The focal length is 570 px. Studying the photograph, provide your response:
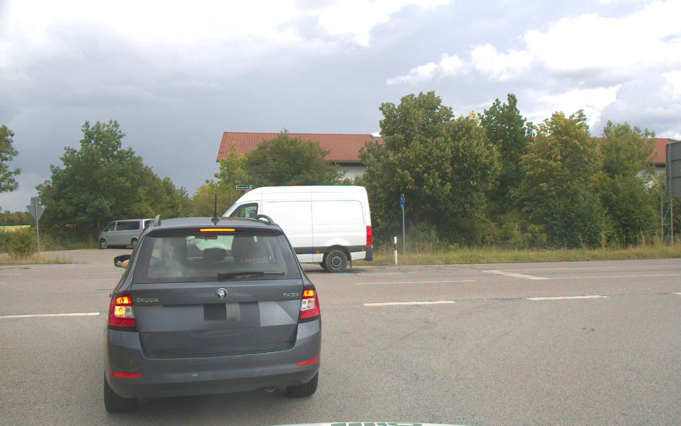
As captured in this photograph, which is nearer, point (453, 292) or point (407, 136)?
point (453, 292)

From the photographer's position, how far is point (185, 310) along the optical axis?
3.66 metres

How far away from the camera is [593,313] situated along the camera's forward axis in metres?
8.75

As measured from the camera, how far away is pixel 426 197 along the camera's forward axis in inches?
1184

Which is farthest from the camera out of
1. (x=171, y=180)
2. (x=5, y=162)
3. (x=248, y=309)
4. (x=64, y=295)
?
(x=171, y=180)

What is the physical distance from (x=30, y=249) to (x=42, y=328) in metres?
21.5

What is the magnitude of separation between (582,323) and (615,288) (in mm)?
4420

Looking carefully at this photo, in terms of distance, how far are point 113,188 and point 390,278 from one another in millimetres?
32264

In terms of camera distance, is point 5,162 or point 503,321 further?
point 5,162

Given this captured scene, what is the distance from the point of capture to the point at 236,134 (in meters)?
57.8

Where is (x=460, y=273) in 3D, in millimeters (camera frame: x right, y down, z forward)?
(3558, 1701, 17022)

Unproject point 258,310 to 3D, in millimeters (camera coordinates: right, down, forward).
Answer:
(-574, 650, 4010)

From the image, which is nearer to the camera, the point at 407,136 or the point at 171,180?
the point at 407,136

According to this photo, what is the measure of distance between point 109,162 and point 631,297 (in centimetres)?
4096

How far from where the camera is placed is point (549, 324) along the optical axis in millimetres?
7896

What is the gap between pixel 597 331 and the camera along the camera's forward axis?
24.1 feet

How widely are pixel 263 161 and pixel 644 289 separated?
92.6 feet

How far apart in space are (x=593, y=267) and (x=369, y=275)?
7.54 metres

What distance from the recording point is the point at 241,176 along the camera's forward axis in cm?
3965

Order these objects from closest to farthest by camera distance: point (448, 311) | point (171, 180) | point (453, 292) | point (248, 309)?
1. point (248, 309)
2. point (448, 311)
3. point (453, 292)
4. point (171, 180)

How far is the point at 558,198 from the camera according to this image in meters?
31.9

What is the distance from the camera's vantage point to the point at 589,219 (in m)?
30.3

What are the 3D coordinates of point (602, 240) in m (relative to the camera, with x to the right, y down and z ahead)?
(13.96, 1.40, 30.43)
